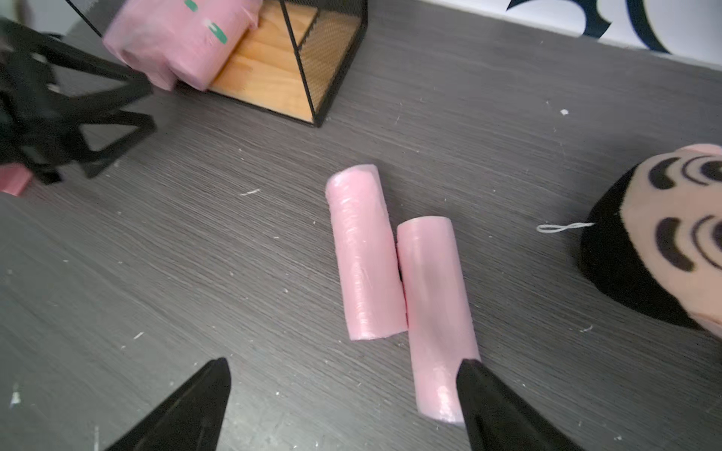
To center on the pink roll located at <372, 290>, the arm must translate right.
The pink roll located at <372, 290> appears at a camera distance of 198 millimeters.
